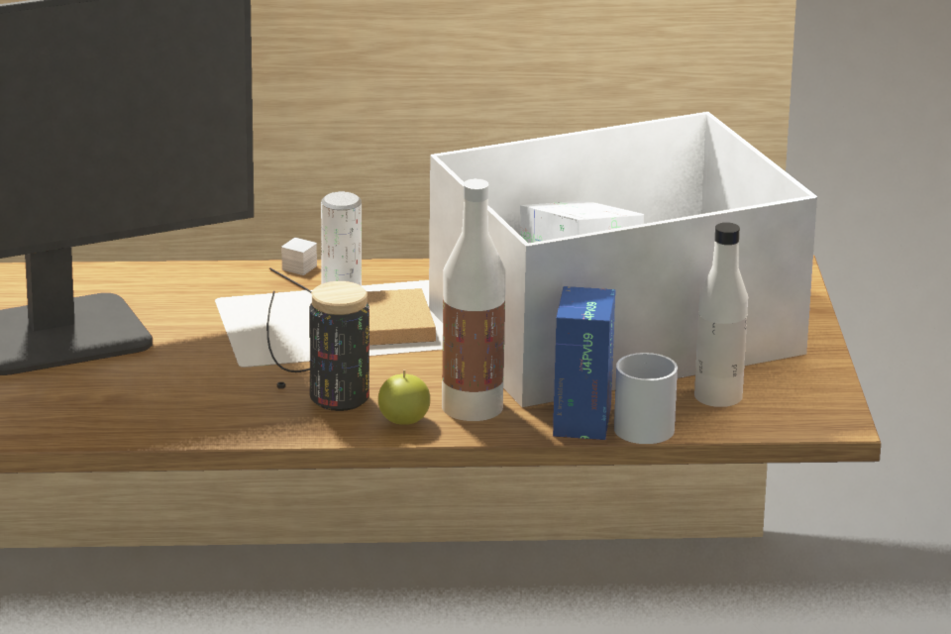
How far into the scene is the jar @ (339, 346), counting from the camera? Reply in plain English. Relative to the camera, the jar @ (339, 346) sits at a depth of 3.98 meters.
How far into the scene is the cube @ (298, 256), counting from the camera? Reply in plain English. Relative to the camera, the cube @ (298, 256) sits at a depth of 4.36 meters.
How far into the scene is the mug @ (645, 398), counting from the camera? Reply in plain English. Relative to the camera, the mug @ (645, 398) sits at a depth of 3.93 meters.
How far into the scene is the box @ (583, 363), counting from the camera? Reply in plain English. Relative to the camera, the box @ (583, 363) sits at a depth of 3.92 meters.
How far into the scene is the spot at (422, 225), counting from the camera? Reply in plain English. Relative to the camera, the spot at (422, 225) sits at a depth of 4.78 meters.
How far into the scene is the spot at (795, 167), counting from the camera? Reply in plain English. Relative to the camera, the spot at (795, 167) sits at a depth of 6.35 meters.
